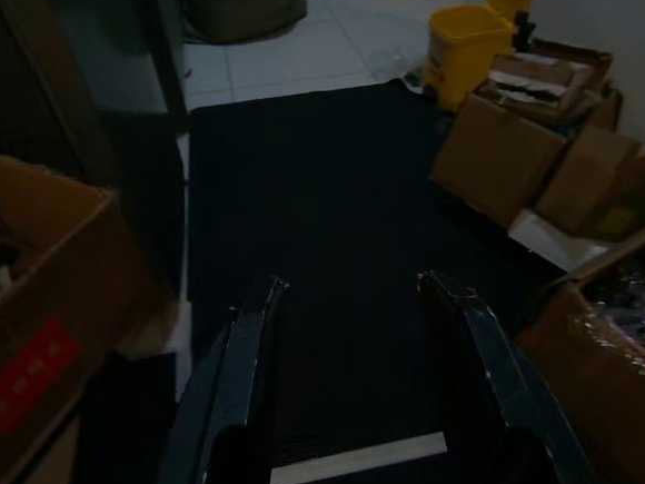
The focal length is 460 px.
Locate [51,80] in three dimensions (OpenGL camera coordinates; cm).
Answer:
(-36.5, 21.7, -61.5)

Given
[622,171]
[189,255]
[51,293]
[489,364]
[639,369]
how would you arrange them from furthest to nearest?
[189,255], [622,171], [639,369], [51,293], [489,364]

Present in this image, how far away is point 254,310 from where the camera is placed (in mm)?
88

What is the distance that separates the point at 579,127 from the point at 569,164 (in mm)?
92

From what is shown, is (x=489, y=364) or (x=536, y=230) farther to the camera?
(x=536, y=230)

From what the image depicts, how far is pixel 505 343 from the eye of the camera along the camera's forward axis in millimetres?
80

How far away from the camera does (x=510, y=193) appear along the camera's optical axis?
1.059 meters

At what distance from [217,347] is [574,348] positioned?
2.316ft

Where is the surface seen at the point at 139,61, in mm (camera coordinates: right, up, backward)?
(-396, 391, -989)

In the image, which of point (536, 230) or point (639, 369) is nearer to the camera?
point (639, 369)

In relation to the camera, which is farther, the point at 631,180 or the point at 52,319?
the point at 631,180

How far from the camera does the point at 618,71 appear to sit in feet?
3.483

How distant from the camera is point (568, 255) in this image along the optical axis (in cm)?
98.8

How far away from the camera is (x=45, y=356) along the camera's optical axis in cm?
45.5

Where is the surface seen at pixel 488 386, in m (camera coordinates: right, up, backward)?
(0.026, -0.022, -0.072)

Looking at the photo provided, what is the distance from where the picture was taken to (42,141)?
67.7cm

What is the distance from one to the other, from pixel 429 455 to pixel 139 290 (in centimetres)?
57.9

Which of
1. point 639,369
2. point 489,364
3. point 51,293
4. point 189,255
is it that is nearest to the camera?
point 489,364

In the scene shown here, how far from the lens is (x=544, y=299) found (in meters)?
0.713

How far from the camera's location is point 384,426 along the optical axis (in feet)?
2.811

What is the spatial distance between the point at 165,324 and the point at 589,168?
954 millimetres

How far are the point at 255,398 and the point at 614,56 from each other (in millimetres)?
1297

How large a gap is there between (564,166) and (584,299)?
1.416 feet
